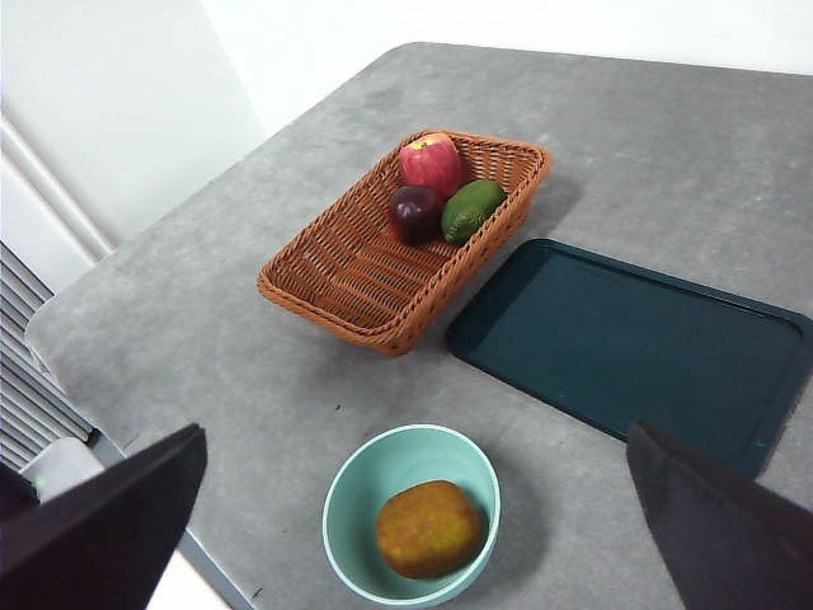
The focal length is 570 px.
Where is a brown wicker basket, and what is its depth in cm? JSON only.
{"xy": [374, 289], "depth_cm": 59.8}
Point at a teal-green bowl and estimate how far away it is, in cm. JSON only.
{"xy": [408, 456], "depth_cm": 42.7}
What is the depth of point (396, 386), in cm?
51.6
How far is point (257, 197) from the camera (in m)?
0.808
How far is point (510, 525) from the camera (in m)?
0.409
